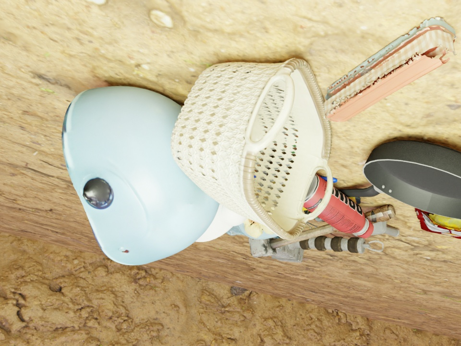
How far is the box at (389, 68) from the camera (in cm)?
48.5
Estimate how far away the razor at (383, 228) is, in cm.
99.1
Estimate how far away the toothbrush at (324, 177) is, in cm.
83.6
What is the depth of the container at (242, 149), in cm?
56.3
